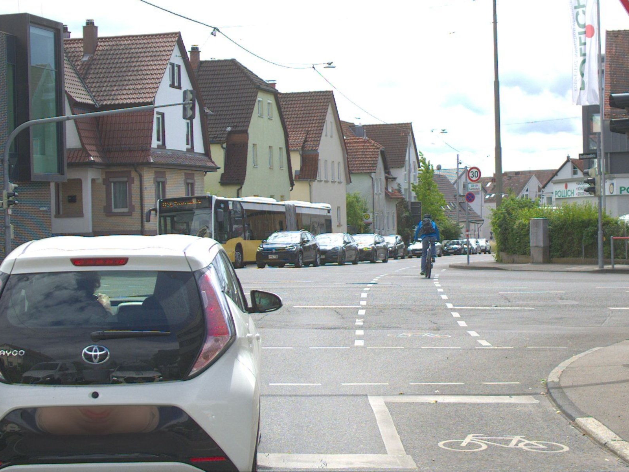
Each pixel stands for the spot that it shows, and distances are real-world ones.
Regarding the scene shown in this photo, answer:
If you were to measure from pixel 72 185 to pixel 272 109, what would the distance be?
61.2 ft

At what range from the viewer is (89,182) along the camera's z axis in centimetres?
6158

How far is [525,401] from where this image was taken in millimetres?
11996

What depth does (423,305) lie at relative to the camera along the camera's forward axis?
82.3 feet

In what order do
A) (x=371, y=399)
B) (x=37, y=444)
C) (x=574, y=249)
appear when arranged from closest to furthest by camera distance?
(x=37, y=444) < (x=371, y=399) < (x=574, y=249)

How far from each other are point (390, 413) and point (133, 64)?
2120 inches

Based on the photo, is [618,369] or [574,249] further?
[574,249]

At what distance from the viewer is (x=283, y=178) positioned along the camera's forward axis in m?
78.6

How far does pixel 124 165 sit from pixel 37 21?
1135 cm

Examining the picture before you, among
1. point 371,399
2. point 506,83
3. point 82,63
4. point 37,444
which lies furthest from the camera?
point 82,63

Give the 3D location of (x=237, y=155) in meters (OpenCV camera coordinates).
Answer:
(-4.24, -4.41, 73.90)

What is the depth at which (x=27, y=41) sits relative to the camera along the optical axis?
1972 inches

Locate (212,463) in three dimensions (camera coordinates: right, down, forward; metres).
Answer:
(-0.48, 1.07, 6.37)

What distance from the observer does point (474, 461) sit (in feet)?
29.1

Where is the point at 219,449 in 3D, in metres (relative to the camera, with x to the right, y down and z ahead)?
(-0.45, 1.01, 6.40)

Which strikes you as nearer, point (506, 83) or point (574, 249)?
point (574, 249)

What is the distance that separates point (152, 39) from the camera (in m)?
64.5

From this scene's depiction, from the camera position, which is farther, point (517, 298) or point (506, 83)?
point (506, 83)

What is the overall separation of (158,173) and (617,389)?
4977 cm

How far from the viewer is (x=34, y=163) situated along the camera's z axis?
5031cm

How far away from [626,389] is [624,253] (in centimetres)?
3070

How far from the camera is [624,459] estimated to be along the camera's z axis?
8977 millimetres

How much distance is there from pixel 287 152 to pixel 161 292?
73309 millimetres
